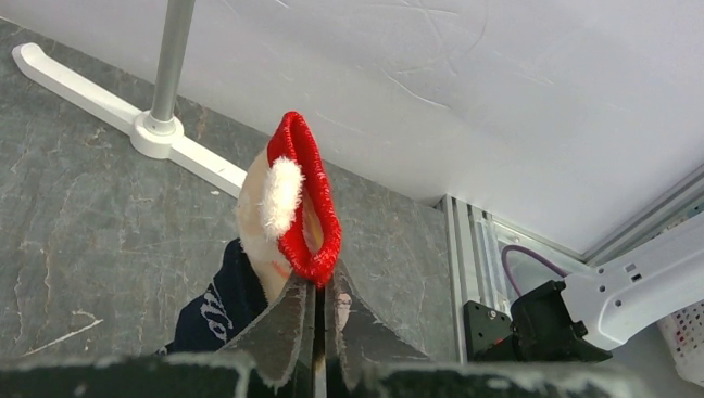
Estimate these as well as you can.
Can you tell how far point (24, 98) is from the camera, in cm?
About 51 cm from the camera.
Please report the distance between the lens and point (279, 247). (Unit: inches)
About 5 in from the camera.
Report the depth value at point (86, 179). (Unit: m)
0.48 m or so.
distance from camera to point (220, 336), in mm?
Estimated at 186 mm.
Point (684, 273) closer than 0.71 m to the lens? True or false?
True
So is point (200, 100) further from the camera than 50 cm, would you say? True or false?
True
